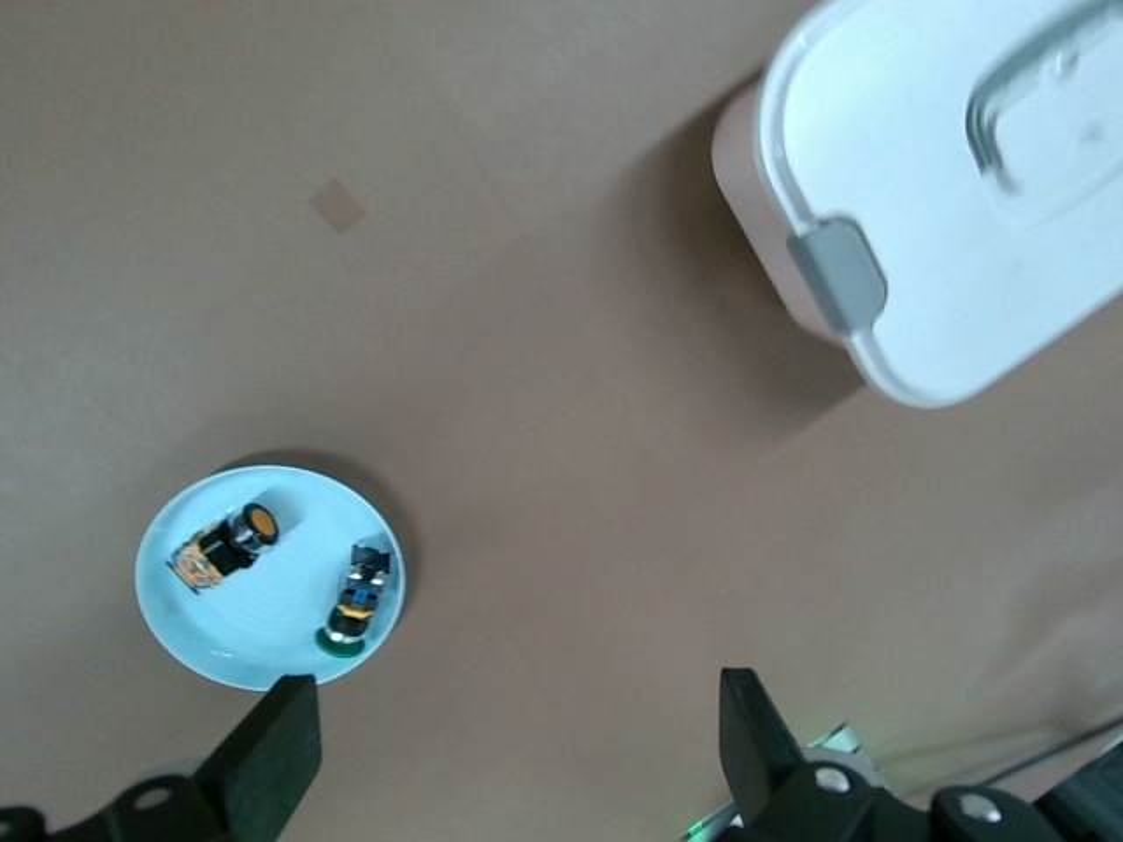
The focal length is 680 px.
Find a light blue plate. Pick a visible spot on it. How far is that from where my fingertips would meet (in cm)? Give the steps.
Where the fingertips would meet: pixel (524, 685), depth ≈ 16.4 cm
Light blue plate: pixel (243, 632), depth ≈ 51.8 cm
Ahead = object depth - fingertip depth = 51.8 - 16.4 = 35.4 cm
Right of the fingertips ≈ -23.9 cm
Down from the fingertips ≈ 9.4 cm
Total distance = √(ahead² + right² + down²) = √(35.4² + (-23.9)² + 9.4²) = 43.7 cm
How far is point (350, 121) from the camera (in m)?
0.439
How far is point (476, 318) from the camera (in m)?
0.489
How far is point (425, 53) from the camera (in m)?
0.436
